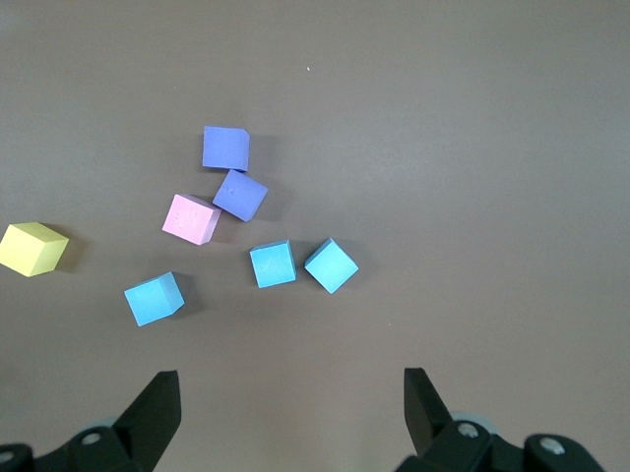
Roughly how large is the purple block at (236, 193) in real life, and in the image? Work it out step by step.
Physical size ≈ 6.4 cm
Opposite edges: (222, 185), (259, 206)
Size in pixels = √((259 - 222)² + (206 - 185)²) = 43 px
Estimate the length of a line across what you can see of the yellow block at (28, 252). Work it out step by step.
Physical size ≈ 8.1 cm
Opposite edges: (19, 271), (42, 225)
Size in pixels = √((42 - 19)² + (271 - 225)²) = 51 px
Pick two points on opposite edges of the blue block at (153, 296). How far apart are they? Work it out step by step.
Physical size ≈ 6.0 cm
Opposite edges: (147, 281), (162, 317)
Size in pixels = √((162 - 147)² + (317 - 281)²) = 39 px
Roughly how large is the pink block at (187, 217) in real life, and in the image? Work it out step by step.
Physical size ≈ 7.2 cm
Opposite edges: (169, 210), (214, 228)
Size in pixels = √((214 - 169)² + (228 - 210)²) = 48 px
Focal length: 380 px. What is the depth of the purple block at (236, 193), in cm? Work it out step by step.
Distance from the camera = focal length × physical size / size in pixels = 380 × 6.4 / 43 = 56.6 cm
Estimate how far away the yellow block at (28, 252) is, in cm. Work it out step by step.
Distance from the camera = focal length × physical size / size in pixels = 380 × 8.1 / 51 = 60.4 cm
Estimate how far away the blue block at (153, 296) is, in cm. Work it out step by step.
Distance from the camera = focal length × physical size / size in pixels = 380 × 6.0 / 39 = 58.5 cm
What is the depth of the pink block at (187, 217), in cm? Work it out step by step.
Distance from the camera = focal length × physical size / size in pixels = 380 × 7.2 / 48 = 57.0 cm
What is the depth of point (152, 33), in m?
0.61
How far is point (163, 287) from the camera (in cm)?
60.0
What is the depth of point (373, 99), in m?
0.62
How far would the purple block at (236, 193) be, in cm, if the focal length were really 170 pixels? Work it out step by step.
Distance from the camera = focal length × physical size / size in pixels = 170 × 6.4 / 43 = 25.3 cm
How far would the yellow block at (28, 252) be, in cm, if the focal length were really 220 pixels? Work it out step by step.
Distance from the camera = focal length × physical size / size in pixels = 220 × 8.1 / 51 = 34.9 cm
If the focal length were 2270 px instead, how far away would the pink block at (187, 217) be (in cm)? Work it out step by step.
Distance from the camera = focal length × physical size / size in pixels = 2270 × 7.2 / 48 = 340.5 cm
